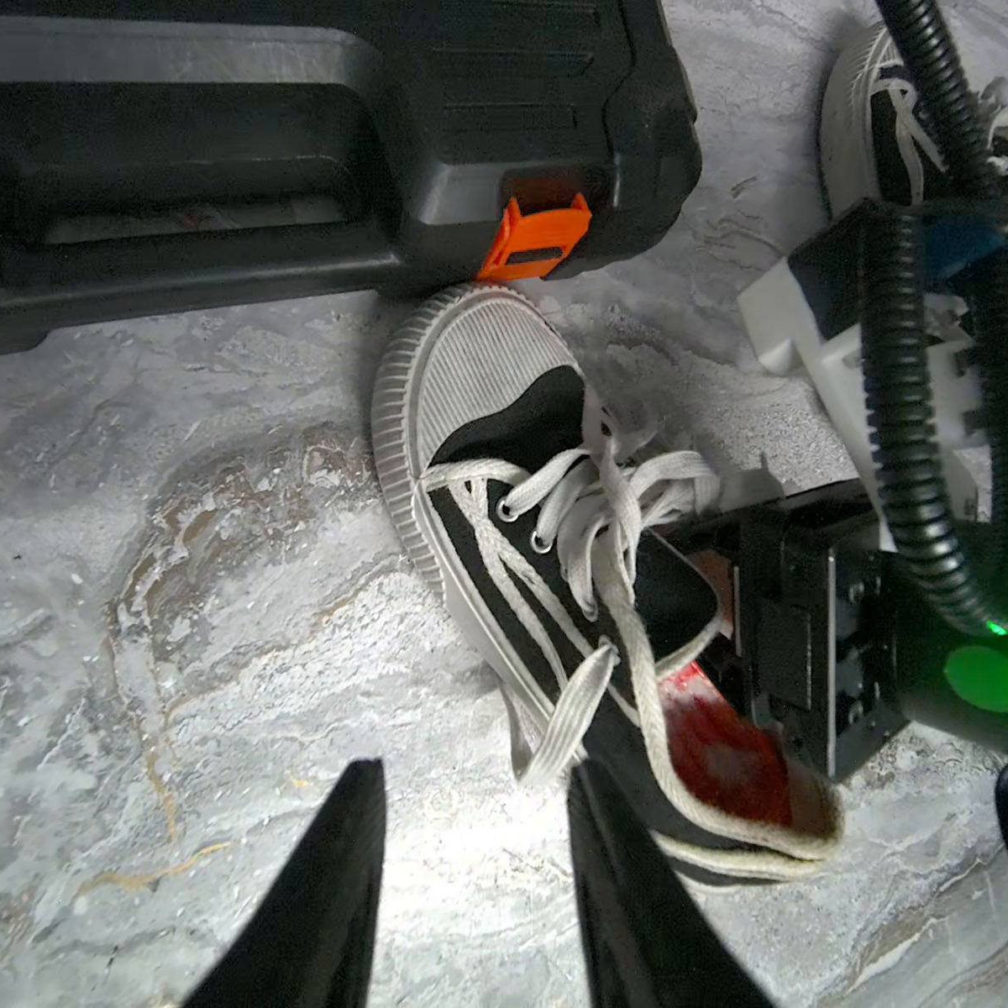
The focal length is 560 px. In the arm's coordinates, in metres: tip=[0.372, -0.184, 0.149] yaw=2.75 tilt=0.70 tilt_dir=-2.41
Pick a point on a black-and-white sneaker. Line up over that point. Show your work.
Black-and-white sneaker: at (523, 506)
Going straight down, the gripper lands at: (360, 667)
Error right in the picture ~ 0.047 m
Error up in the picture ~ 0.056 m
Picture right, in the arm's axes = (cos(yaw), sin(yaw)) = (cos(2.75), sin(2.75)) = (-0.924, 0.382)
Picture up, in the arm's axes = (-sin(yaw), cos(yaw)) = (-0.382, -0.924)
Move = error right * picture right + error up * picture up = 0.047 * (-0.924, 0.382) + 0.056 * (-0.382, -0.924) = (-0.065, -0.034) m
Goal = tip + move = (0.372, -0.184) + (-0.065, -0.034) = (0.307, -0.218) m
Length of the move = sqrt((-0.065)**2 + (-0.034)**2) = 0.073 m
Already lined up (within 0.02 m)? 0.073 >= 0.02, so no
